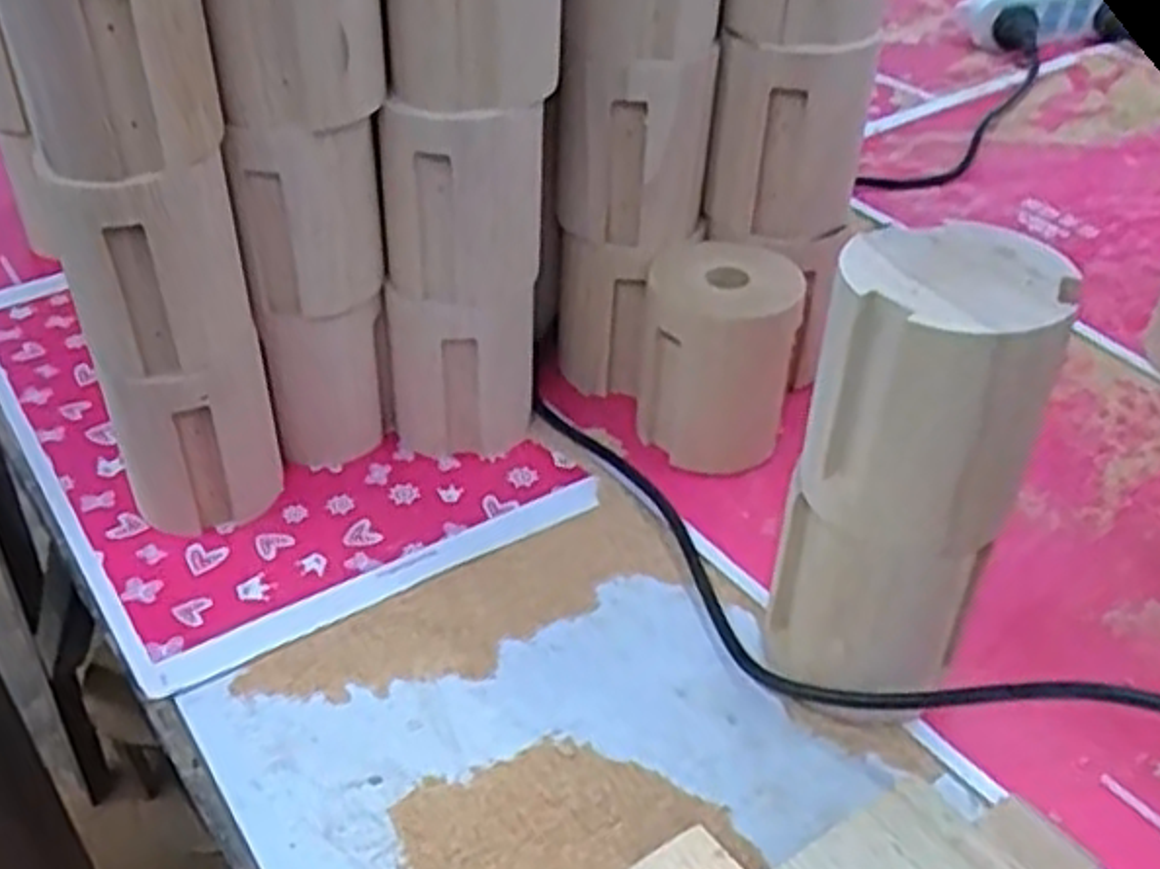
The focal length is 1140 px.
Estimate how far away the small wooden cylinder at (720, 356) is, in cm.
60.9
